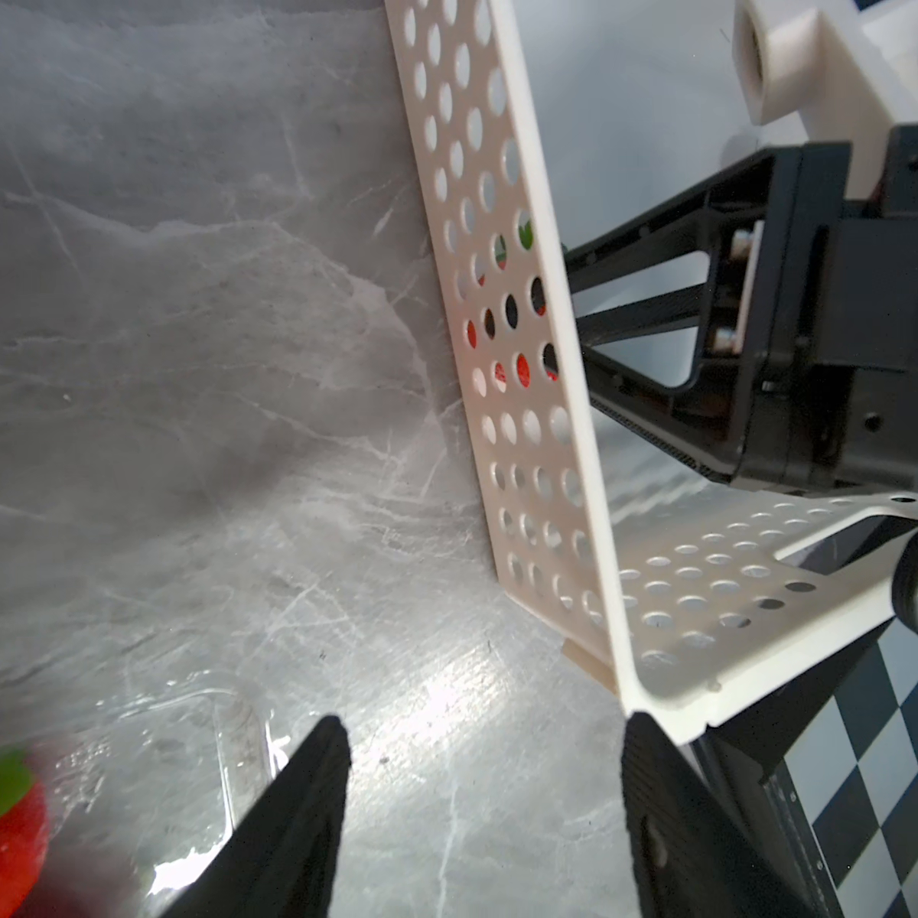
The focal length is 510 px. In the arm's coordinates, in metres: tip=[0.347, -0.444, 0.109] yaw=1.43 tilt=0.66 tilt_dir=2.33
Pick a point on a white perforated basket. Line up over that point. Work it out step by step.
White perforated basket: pixel (696, 575)
Spot straight below the gripper: (379, 619)
Error right in the image: about 0.100 m
Error up in the image: about 0.013 m
Image right, in the arm's axes = (cos(yaw), sin(yaw)) = (cos(1.43), sin(1.43)) = (0.140, 0.990)
Image up, in the arm's axes = (-sin(yaw), cos(yaw)) = (-0.990, 0.140)
Move = error right * image right + error up * image up = 0.100 * (0.140, 0.990) + 0.013 * (-0.990, 0.140) = (0.001, 0.101) m
Goal = tip + move = (0.347, -0.444) + (0.001, 0.101) = (0.348, -0.343) m
Length of the move = sqrt(0.001^2 + 0.101^2) = 0.101 m
Already lined up (within 0.02 m)? 0.101 >= 0.02, so no
